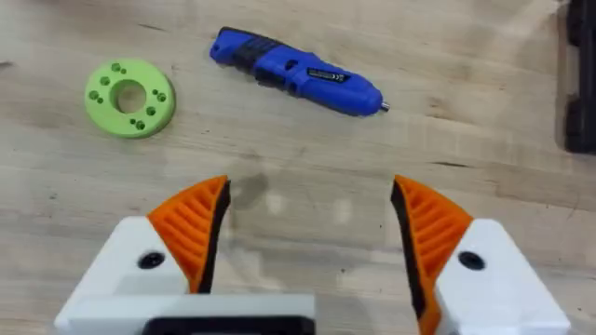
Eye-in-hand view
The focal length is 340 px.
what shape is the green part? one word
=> Ring
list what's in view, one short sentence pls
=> A blue screwdriver, a green ring with holes, part of a black object at the right edge, and the gripper's orange and white fingers are over a wooden surface.
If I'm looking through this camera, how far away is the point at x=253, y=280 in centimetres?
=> I'd estimate 39.2 cm.
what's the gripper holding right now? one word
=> Nothing
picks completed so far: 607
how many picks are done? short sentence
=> 607 picks are done so far.
